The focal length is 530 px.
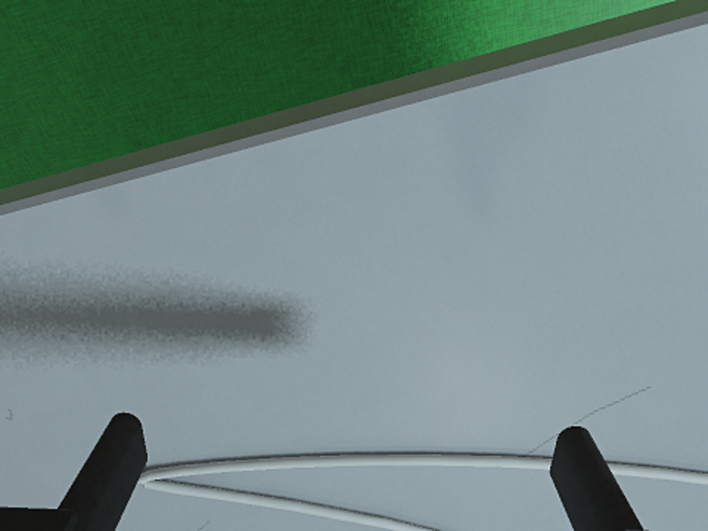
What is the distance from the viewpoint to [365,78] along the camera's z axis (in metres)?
0.99

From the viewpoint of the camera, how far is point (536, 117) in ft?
0.38

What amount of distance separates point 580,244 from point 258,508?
0.405 feet

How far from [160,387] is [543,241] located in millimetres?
108

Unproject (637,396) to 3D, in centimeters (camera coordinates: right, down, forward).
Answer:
(7.6, 3.5, 14.7)

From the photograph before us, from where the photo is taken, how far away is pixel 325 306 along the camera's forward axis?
0.443 feet

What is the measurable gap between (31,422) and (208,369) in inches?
2.31

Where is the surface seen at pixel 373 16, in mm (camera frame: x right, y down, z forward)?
(34, -437, 943)

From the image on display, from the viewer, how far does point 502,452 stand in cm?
15.7

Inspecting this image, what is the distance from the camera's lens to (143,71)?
980 mm

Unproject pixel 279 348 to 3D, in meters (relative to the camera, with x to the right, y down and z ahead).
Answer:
(-0.020, 0.022, 0.141)

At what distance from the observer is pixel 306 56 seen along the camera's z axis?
971mm

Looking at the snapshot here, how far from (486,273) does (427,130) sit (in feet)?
0.12

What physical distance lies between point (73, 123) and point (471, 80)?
43.39 inches

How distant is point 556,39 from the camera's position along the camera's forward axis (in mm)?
126

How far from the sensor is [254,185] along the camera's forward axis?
0.12 m

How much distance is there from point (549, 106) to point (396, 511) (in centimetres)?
12.6

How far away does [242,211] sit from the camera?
4.88 inches
